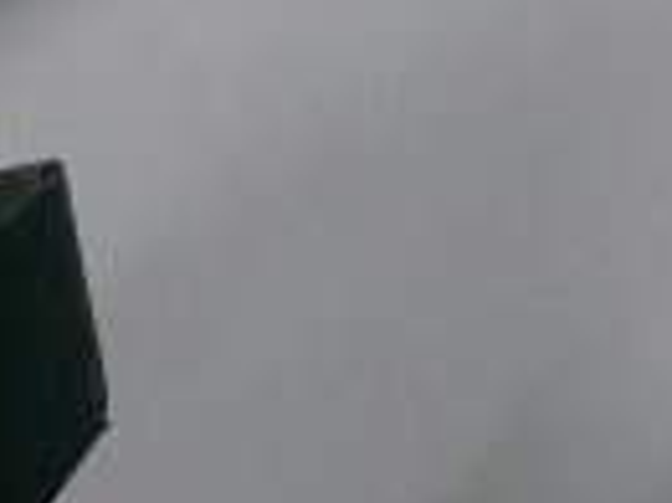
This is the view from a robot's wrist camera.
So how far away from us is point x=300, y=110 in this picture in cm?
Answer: 17.4
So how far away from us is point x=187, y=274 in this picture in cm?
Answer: 16.5
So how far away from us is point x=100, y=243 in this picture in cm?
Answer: 17.2
